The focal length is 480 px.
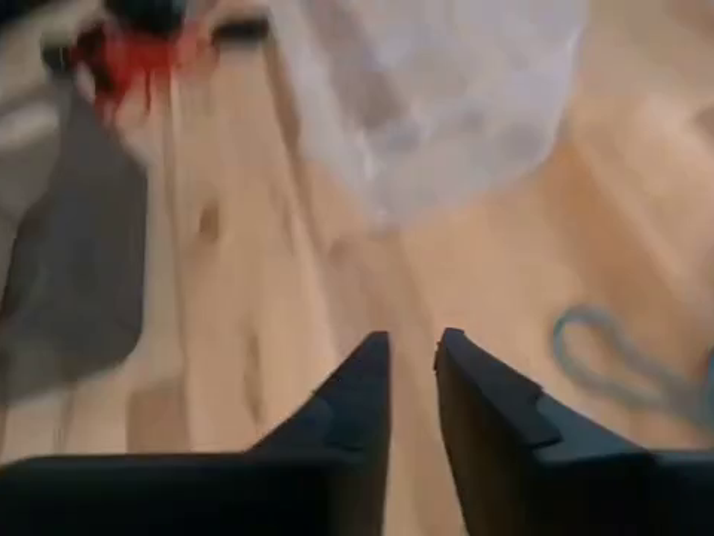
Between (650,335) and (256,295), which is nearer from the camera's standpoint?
(650,335)

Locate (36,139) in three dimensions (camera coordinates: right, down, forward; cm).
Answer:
(-24.0, -9.7, 36.8)

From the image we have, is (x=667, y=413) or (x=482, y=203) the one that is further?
(x=482, y=203)

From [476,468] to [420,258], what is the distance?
19.7 centimetres

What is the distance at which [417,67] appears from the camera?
33.6 cm

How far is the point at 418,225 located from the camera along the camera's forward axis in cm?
27.6

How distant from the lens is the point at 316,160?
325mm

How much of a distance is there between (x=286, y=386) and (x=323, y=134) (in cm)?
17.4

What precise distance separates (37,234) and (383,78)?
0.291 m

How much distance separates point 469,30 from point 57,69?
0.411 meters

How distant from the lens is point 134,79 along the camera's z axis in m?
0.447

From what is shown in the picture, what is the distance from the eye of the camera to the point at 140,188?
35.7cm

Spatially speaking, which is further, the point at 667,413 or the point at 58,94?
the point at 58,94

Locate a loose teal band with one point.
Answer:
(618, 365)

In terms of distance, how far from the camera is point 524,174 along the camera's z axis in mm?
269

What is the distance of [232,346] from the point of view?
278 millimetres

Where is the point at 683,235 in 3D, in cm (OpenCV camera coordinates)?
(15.6, -1.5, 22.5)

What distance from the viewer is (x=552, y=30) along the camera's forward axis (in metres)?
0.313
